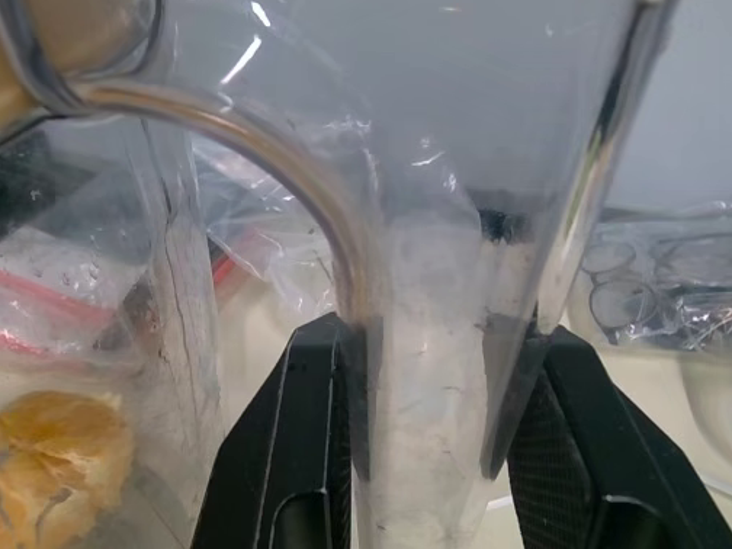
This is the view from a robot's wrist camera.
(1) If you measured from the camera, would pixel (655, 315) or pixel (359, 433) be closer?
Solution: Pixel (359, 433)
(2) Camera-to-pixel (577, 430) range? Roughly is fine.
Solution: 6 centimeters
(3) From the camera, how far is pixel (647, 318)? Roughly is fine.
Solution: 43 centimeters
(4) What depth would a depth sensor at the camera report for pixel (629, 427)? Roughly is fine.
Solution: 7 centimeters
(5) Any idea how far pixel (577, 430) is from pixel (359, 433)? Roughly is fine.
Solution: 3 centimeters
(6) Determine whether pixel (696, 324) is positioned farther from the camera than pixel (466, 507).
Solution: Yep
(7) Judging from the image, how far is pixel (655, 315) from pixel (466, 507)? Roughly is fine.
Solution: 38 centimeters
